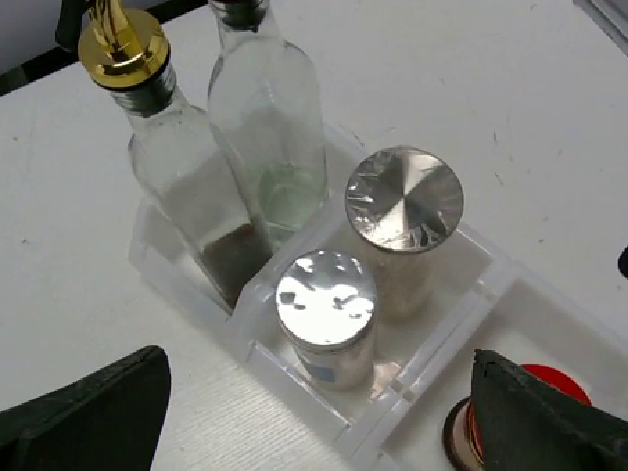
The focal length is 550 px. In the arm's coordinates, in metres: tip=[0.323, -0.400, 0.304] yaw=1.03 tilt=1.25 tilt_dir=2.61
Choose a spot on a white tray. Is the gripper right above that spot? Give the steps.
White tray: at (322, 413)
Where the gripper would land: (333, 455)
Error right in the image ~ -0.007 m
Error up in the image ~ 0.026 m
Image right, in the arm's axes = (cos(yaw), sin(yaw)) = (cos(1.03), sin(1.03)) = (0.515, 0.857)
Image up, in the arm's axes = (-sin(yaw), cos(yaw)) = (-0.857, 0.515)
Move = error right * image right + error up * image up = -0.007 * (0.515, 0.857) + 0.026 * (-0.857, 0.515) = (-0.026, 0.007) m
Target = tip + move = (0.323, -0.400) + (-0.026, 0.007) = (0.297, -0.393) m
Distance to move = sqrt((-0.026)**2 + 0.007**2) = 0.027 m
Lined up (within 0.02 m)? 0.027 >= 0.02, so no
